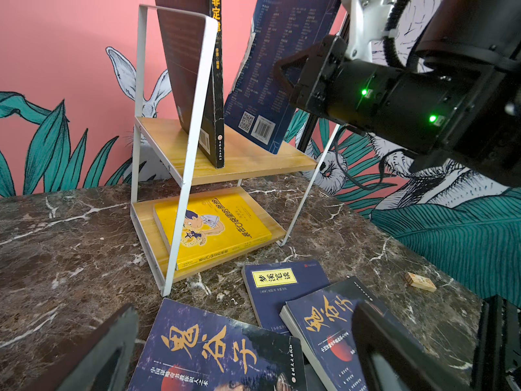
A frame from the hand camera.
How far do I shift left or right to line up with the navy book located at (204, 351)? Looks like 1.8 inches to the left.
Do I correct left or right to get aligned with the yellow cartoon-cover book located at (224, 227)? Confirmed: left.
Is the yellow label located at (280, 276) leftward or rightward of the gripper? Easy: right.
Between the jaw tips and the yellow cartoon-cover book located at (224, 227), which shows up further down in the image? The jaw tips are further down in the image.
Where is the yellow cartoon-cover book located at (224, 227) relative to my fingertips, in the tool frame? Shift 1.3 inches to the left, 7.1 inches down and 12.2 inches forward.
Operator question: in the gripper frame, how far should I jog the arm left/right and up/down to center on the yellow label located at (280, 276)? In the gripper frame, pointing the fingers straight at the yellow label located at (280, 276) calls for a shift of 3.2 inches to the right and 10.0 inches down.
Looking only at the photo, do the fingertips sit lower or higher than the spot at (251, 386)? In the photo, the fingertips appear higher than the spot at (251, 386).
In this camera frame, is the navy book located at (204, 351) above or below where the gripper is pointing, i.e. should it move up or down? Down in the wrist-cam view.
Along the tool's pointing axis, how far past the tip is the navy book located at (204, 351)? Roughly 4.2 inches ahead of the tips.
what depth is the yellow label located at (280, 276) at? It's about 17.3 inches away.
